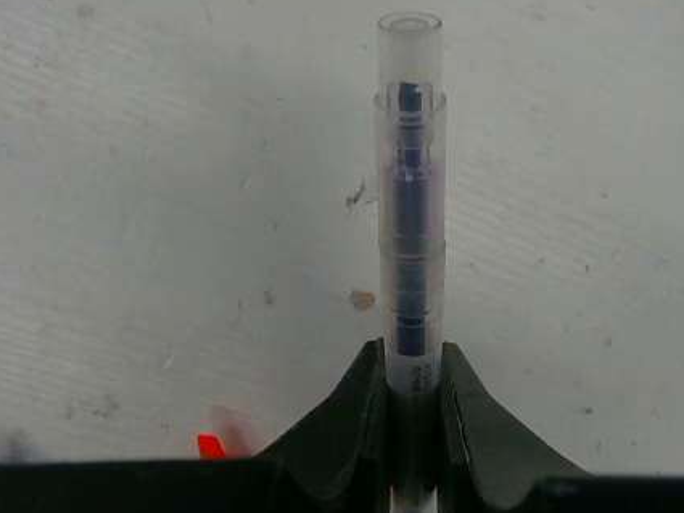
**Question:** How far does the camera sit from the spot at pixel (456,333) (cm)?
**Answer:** 16.9 cm

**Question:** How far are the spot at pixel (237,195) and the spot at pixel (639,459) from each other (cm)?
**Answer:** 13.5 cm

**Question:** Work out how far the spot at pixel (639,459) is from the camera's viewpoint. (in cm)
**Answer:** 17.5 cm

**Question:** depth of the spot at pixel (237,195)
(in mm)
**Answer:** 163 mm

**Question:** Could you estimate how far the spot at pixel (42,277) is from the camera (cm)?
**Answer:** 16.4 cm

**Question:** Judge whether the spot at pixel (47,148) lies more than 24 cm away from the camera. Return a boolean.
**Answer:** false

